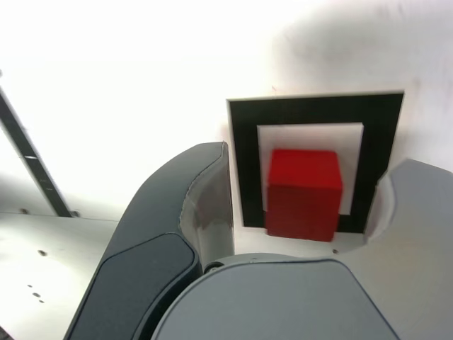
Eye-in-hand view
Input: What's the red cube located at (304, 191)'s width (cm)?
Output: 4.0 cm.
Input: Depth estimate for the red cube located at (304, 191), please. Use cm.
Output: 15.0 cm.
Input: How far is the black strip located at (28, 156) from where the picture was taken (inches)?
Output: 9.3 in.
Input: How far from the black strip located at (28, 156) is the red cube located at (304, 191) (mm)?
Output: 230 mm.
